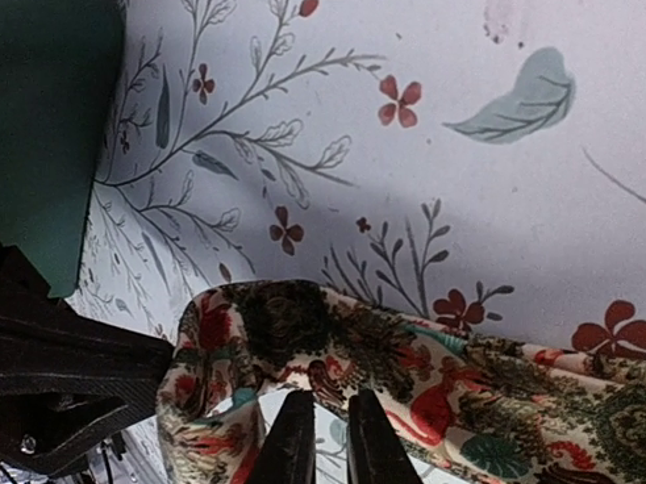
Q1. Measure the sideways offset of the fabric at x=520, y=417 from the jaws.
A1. 39 millimetres right

